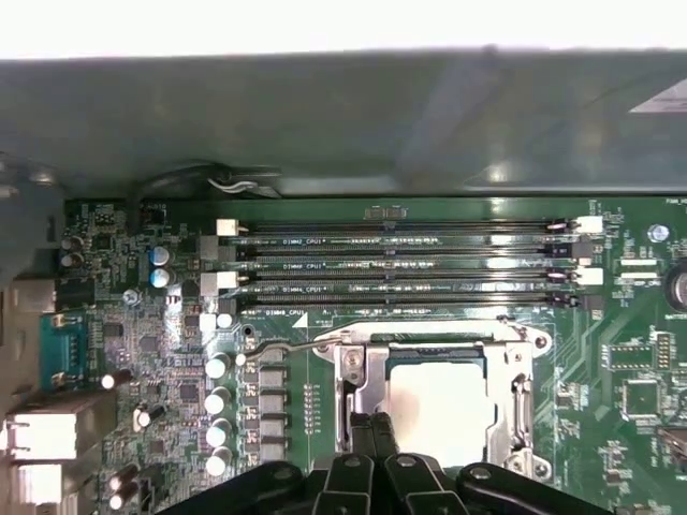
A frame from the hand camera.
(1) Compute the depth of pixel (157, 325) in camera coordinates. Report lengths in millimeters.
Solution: ~182 mm
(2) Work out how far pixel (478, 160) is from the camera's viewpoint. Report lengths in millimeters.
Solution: ~127 mm
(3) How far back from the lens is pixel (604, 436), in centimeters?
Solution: ~18.4 cm
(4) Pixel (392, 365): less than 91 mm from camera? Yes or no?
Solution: No
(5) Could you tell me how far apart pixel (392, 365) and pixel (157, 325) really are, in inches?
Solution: ~4.0 in
